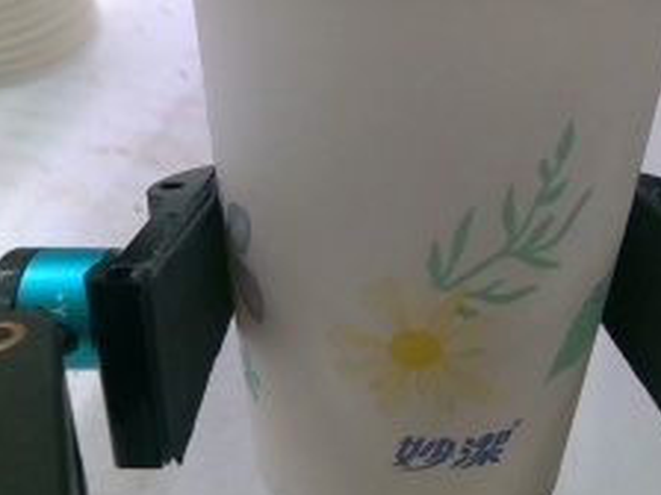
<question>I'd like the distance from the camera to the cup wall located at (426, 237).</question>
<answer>The distance between the lens and the cup wall located at (426, 237) is 7.3 cm.</answer>
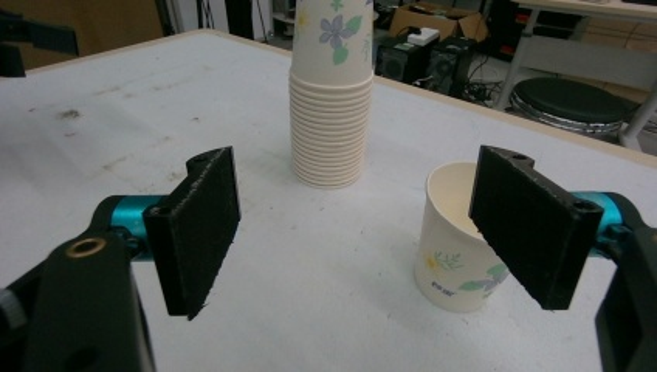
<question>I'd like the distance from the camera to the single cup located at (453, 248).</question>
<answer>The distance between the lens and the single cup located at (453, 248) is 18.6 cm.</answer>
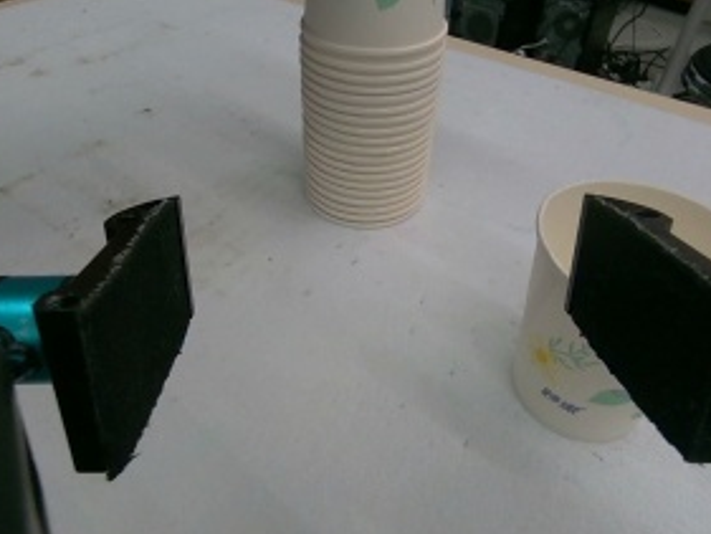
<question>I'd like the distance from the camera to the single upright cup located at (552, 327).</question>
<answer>The distance between the lens and the single upright cup located at (552, 327) is 19.0 cm.</answer>
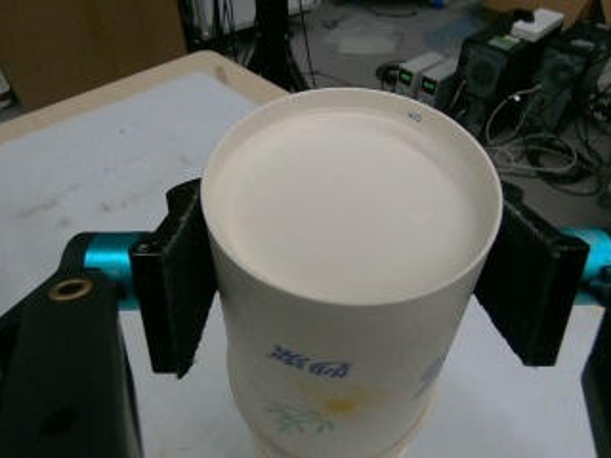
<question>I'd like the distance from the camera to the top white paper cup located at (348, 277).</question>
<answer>The distance between the lens and the top white paper cup located at (348, 277) is 7.8 cm.</answer>
